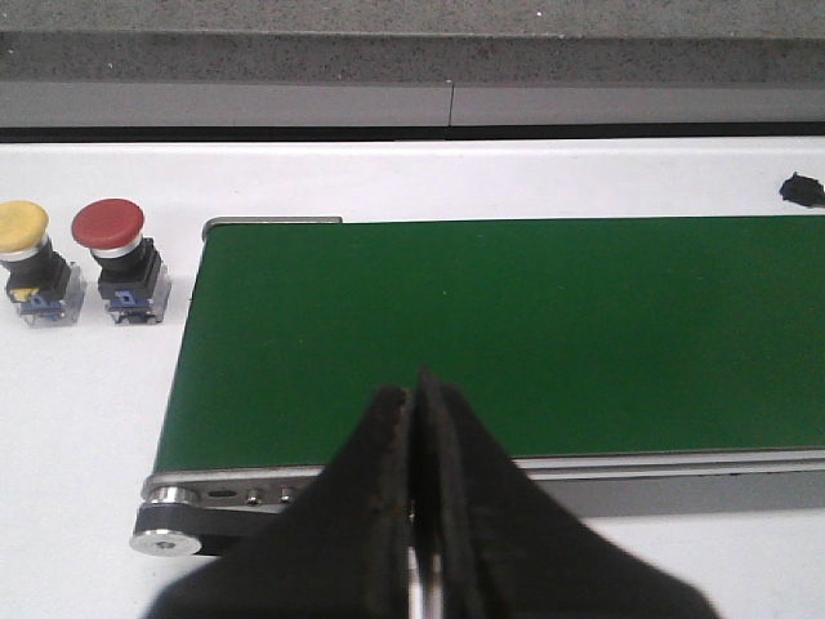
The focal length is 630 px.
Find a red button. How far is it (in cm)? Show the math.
Location: (107, 225)
Edge pixels: (72, 224), (142, 224)
Apparent span = 142 - 72 = 70 px
Physical span ≈ 3.7 cm
Depth = focal length · physical span / apparent span = 630 · 3.7 / 70 = 33.3 cm
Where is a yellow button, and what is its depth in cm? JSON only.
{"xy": [23, 222], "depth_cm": 35.2}
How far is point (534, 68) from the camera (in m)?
0.486
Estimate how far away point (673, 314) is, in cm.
33.6
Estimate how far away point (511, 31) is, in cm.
46.7
